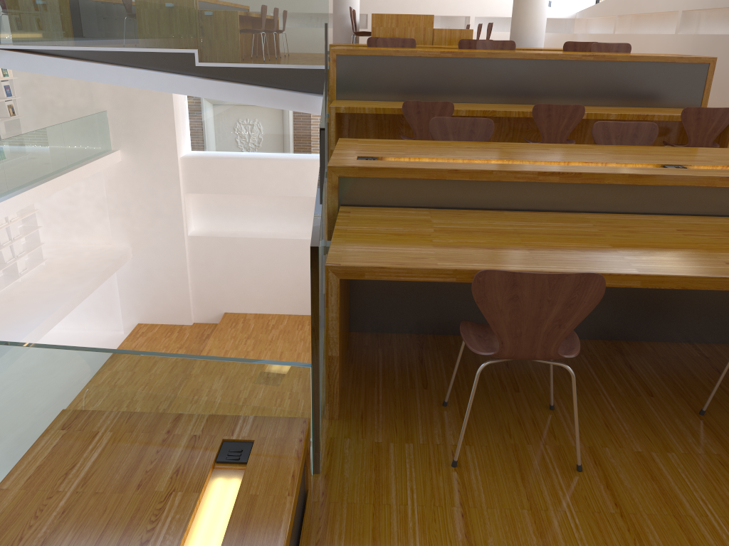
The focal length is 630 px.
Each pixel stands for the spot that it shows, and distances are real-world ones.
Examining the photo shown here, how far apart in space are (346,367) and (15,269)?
34.8 ft

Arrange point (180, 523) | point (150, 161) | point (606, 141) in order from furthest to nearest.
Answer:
point (150, 161) > point (606, 141) > point (180, 523)

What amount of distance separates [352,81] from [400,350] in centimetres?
321

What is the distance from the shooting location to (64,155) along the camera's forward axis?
34.9 feet

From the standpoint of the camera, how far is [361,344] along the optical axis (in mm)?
2871

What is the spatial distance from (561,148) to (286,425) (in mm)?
2178

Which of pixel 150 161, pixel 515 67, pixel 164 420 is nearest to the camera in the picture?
pixel 164 420

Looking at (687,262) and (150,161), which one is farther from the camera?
(150,161)

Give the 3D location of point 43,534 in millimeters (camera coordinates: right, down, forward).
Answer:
(-739, 604, 1452)

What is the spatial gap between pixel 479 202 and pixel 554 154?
0.60 meters

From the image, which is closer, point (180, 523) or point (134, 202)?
point (180, 523)

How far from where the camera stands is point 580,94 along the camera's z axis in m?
5.33

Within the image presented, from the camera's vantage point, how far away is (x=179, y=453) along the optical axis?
174 centimetres

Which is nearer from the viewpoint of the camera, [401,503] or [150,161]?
[401,503]

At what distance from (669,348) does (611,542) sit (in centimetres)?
139

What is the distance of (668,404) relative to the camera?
2.45m

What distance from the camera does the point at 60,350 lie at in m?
1.95

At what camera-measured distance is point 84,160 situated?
37.2ft

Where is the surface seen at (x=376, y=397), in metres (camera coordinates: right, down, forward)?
(0.05, 0.49, 2.45)

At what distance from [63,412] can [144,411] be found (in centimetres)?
24

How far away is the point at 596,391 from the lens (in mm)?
2532

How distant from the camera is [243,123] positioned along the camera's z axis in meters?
12.7

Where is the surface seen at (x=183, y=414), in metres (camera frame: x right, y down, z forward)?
(-0.55, 0.43, 1.92)
